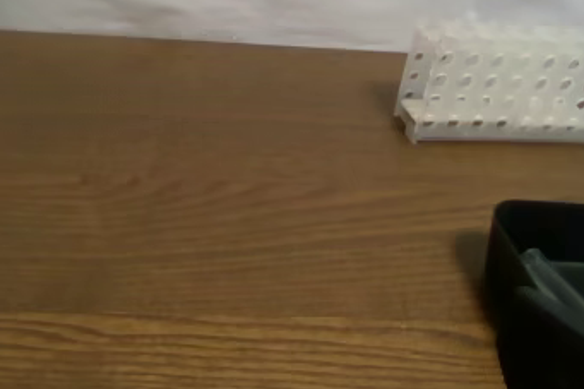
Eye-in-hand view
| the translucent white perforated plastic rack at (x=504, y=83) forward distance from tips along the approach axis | 35.5cm |
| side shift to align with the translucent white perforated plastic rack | Right 21.9cm |
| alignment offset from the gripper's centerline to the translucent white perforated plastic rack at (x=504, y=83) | Right 21.9cm; down 10.2cm |
